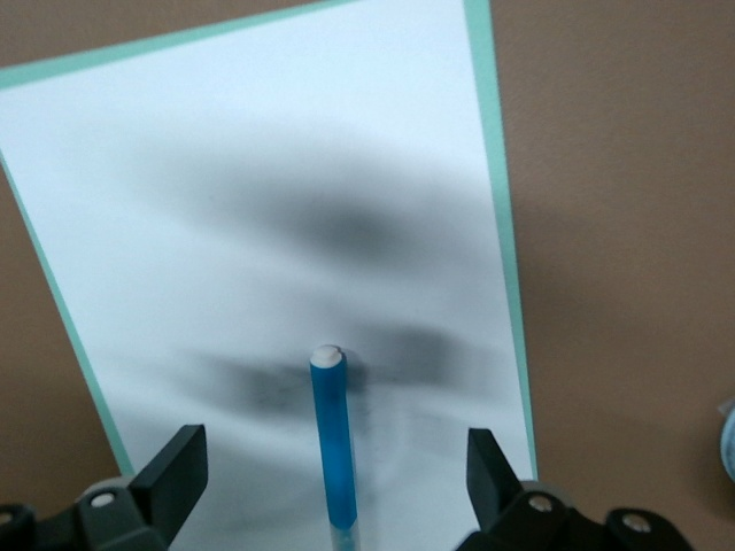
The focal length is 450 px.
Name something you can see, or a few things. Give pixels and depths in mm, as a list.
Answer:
- blue marker [332,448]: 218 mm

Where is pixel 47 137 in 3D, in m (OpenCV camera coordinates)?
(-0.143, -0.062, 0.194)

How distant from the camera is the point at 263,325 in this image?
8.50 inches

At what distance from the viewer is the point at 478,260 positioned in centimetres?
20.7

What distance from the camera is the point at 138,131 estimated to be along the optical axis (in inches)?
7.61

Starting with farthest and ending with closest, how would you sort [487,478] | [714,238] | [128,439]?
1. [128,439]
2. [714,238]
3. [487,478]

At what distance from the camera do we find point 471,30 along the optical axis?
0.183 metres

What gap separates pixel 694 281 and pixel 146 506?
0.789 ft

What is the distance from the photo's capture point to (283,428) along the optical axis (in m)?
0.230

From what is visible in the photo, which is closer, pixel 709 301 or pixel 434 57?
pixel 434 57

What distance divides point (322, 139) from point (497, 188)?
8.1 centimetres

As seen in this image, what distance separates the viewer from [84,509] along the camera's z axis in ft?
0.333

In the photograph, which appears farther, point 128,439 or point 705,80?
point 128,439

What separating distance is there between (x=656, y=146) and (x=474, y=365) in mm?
129

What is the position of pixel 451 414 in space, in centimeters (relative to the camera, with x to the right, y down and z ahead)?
(4.2, 7.1, 22.8)

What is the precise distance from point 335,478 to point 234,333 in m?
0.089

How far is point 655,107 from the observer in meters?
0.191

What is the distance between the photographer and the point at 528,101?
19.1cm
